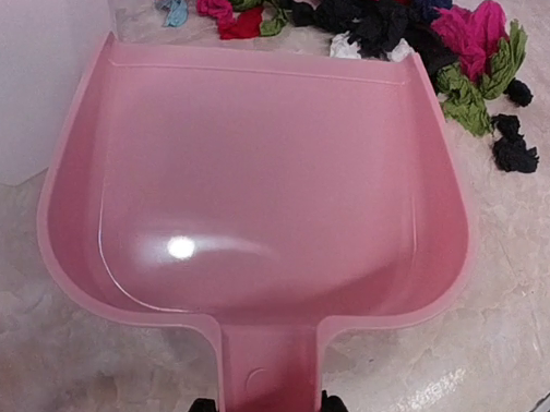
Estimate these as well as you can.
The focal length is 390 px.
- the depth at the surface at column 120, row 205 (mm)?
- Approximately 133 mm.
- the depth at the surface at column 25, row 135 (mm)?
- Approximately 193 mm.
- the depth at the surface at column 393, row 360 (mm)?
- Approximately 218 mm.
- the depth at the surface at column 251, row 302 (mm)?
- Approximately 127 mm.
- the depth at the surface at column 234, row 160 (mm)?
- Approximately 144 mm.
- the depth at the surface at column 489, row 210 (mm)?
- Approximately 269 mm.
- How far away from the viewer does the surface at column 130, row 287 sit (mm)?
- It's 124 mm away.
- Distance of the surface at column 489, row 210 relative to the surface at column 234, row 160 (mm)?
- roughly 222 mm
